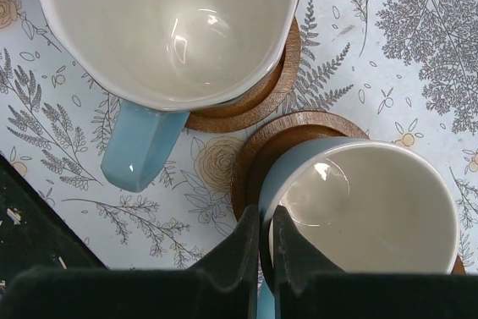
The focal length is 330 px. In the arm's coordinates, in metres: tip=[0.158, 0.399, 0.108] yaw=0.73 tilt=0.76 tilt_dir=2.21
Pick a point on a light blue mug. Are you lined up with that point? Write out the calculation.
Light blue mug: pixel (178, 38)
Going straight down, the gripper lands at: (258, 185)
Error right in the image ≈ -0.051 m
Error up in the image ≈ 0.096 m
Image right, in the arm's axes = (cos(yaw), sin(yaw)) = (cos(0.73), sin(0.73)) = (0.745, 0.667)
Image up, in the arm's axes = (-sin(yaw), cos(yaw)) = (-0.667, 0.745)
Move = error right · image right + error up · image up = -0.051 · (0.745, 0.667) + 0.096 · (-0.667, 0.745) = (-0.102, 0.038) m
New position = tip + move = (0.158, 0.399) + (-0.102, 0.038) = (0.056, 0.437) m
Length of the move = √((-0.102)² + 0.038²) = 0.109 m
Lined up (within 0.02 m)? 0.109 ≥ 0.02, so no
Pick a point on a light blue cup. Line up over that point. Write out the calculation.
Light blue cup: pixel (343, 188)
Going straight down, the gripper lands at: (258, 185)
Error right in the image ≈ 0.056 m
Error up in the image ≈ 0.000 m
Image right, in the arm's axes = (cos(yaw), sin(yaw)) = (cos(0.73), sin(0.73)) = (0.745, 0.667)
Image up, in the arm's axes = (-sin(yaw), cos(yaw)) = (-0.667, 0.745)
Move = error right · image right + error up · image up = 0.056 · (0.745, 0.667) + 0.000 · (-0.667, 0.745) = (0.042, 0.037) m
New position = tip + move = (0.158, 0.399) + (0.042, 0.037) = (0.200, 0.436) m
Length of the move = √(0.042² + 0.037²) = 0.056 m
Already lined up (within 0.02 m)? 0.056 ≥ 0.02, so no
